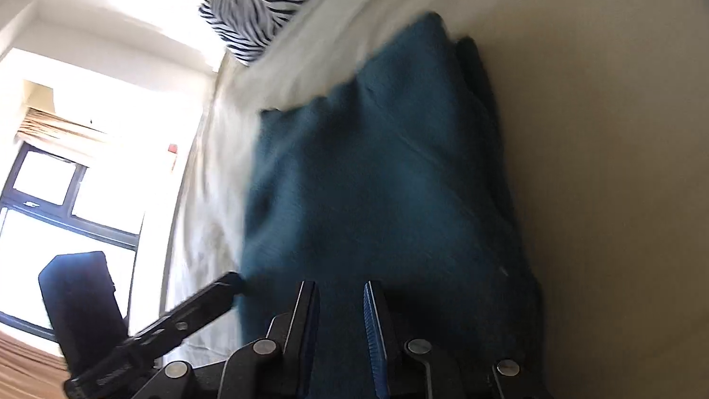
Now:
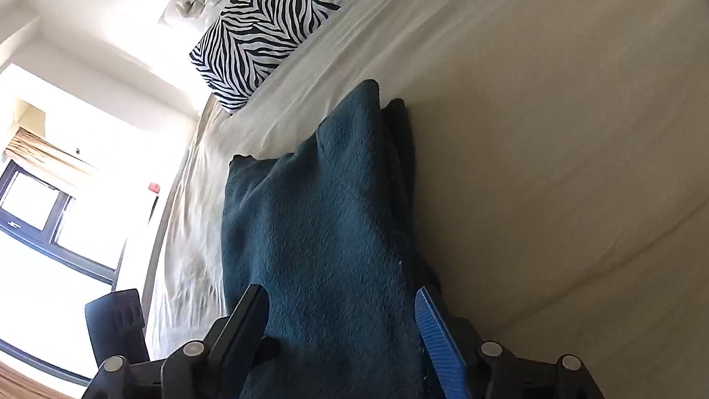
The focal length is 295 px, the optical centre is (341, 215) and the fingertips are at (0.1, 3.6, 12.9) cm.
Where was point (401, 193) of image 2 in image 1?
[498, 163]
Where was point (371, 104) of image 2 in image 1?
[439, 40]
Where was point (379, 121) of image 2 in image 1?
[454, 61]
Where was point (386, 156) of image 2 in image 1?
[475, 110]
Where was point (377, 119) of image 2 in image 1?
[451, 58]
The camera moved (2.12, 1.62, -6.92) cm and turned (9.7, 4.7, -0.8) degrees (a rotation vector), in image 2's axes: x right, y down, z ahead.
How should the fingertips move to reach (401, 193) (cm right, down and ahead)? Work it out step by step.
Same point in image 1: (498, 163)
Lens distortion: too large to triangulate
Depth ≈ 22.0 cm
Right of the camera = (x - centre x) * depth / focal length = (401 - 341) * 22.0 / 295 = 4.5 cm
Down from the camera = (y - centre y) * depth / focal length = (193 - 215) * 22.0 / 295 = -1.6 cm
Offset = (right, down, depth) - fingertips = (4.5, -1.6, 22.0) - (0.1, 3.6, 12.9) = (4.4, -5.2, 9.1) cm
Between the fingers? no
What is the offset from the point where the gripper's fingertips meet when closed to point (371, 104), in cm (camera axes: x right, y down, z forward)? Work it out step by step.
Same point in image 1: (439, 40)
Lens distortion: too large to triangulate
Depth ≈ 25.8 cm
Right of the camera ≈ 2.7 cm
Down from the camera ≈ -10.2 cm
Offset = (right, down, depth) - fingertips = (2.7, -10.2, 25.8) - (0.1, 3.6, 12.9) = (2.6, -13.8, 12.9) cm
Between the fingers? no
